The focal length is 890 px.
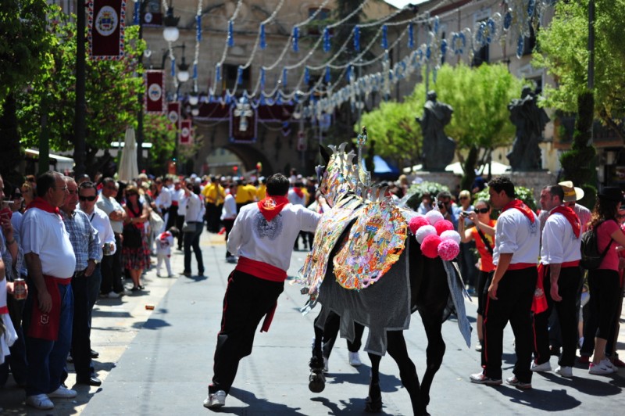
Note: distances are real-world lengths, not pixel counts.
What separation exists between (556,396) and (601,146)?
90.0 ft

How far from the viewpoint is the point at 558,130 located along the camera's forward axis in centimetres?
3528

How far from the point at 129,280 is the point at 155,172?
3015 centimetres

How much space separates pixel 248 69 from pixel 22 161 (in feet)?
146

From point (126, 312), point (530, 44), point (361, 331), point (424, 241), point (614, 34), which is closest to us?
point (424, 241)

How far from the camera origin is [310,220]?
7656mm

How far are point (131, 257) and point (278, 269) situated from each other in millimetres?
7702

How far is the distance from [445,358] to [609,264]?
195 cm

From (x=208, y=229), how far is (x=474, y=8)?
17.8m

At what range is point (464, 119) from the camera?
40.7 metres

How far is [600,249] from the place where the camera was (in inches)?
344

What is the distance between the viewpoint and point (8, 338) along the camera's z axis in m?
5.95

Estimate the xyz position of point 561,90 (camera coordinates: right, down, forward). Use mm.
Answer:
(5927, -2801, 21281)

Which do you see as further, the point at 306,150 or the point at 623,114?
the point at 306,150

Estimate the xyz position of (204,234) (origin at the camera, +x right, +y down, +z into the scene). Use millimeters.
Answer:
(-3654, 910, 30172)

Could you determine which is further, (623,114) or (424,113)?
(424,113)

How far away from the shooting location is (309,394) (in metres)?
7.75

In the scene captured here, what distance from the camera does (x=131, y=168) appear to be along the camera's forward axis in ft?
66.5

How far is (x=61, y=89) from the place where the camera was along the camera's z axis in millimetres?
18891

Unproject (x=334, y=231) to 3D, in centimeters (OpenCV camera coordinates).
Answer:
(18, 19, 718)

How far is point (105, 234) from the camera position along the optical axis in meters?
9.08

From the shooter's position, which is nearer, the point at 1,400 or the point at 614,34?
the point at 1,400

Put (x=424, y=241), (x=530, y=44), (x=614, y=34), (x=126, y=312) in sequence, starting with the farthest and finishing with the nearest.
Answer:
1. (x=530, y=44)
2. (x=614, y=34)
3. (x=126, y=312)
4. (x=424, y=241)
